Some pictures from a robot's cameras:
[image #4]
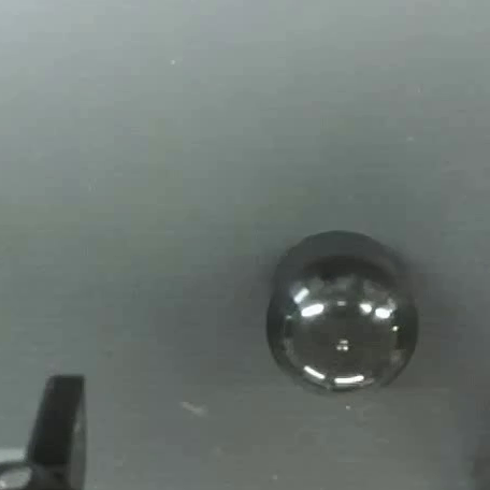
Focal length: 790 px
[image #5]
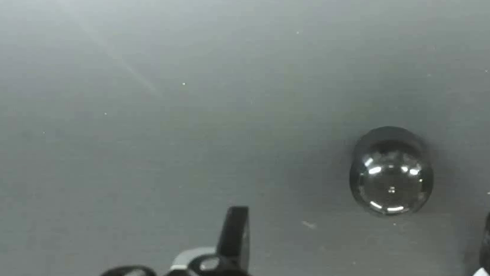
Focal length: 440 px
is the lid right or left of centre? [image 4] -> right
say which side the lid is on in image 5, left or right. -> right
